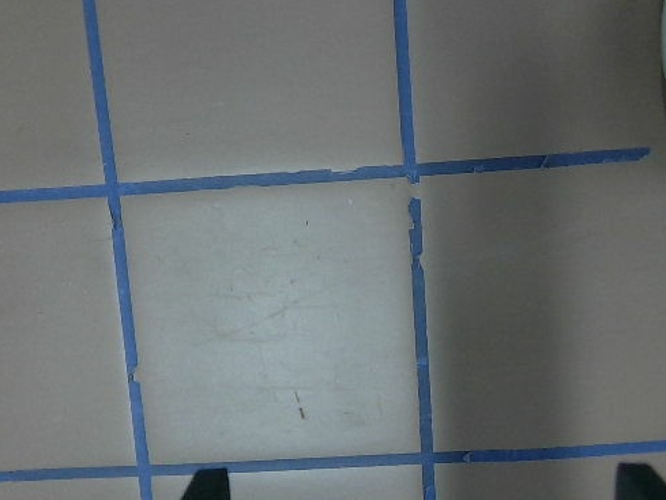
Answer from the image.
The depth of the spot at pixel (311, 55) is 488 millimeters.
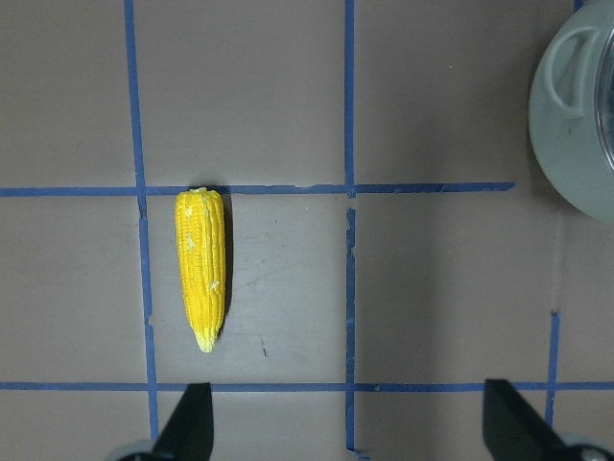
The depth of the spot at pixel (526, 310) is 518 millimeters.
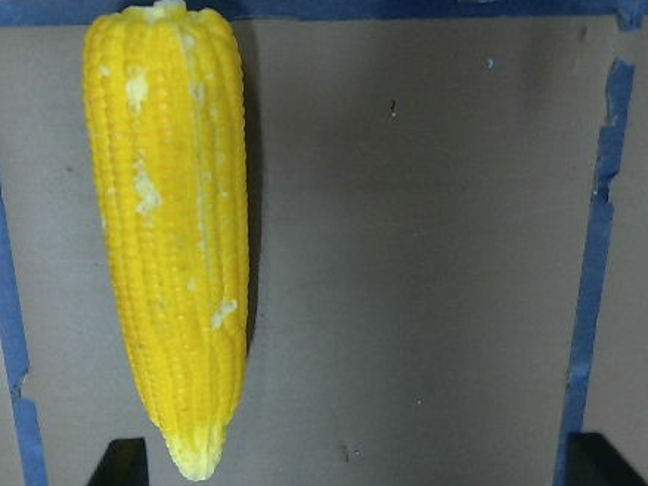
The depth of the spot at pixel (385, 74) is 250 millimeters.
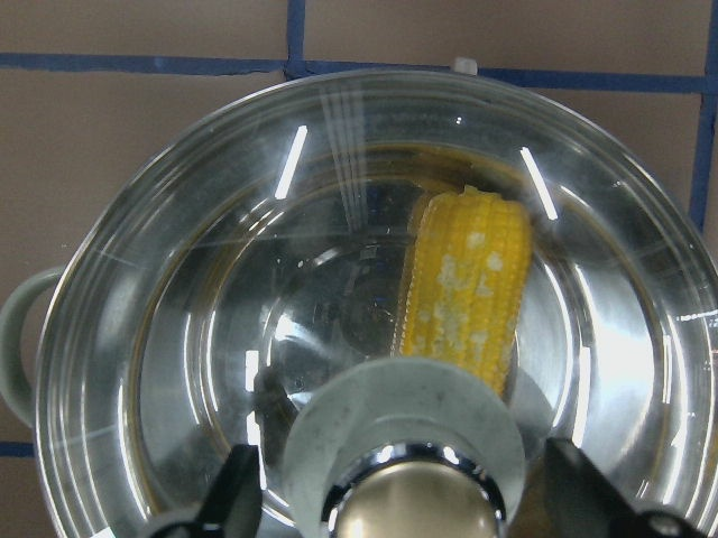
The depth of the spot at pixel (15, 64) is 300 millimeters.
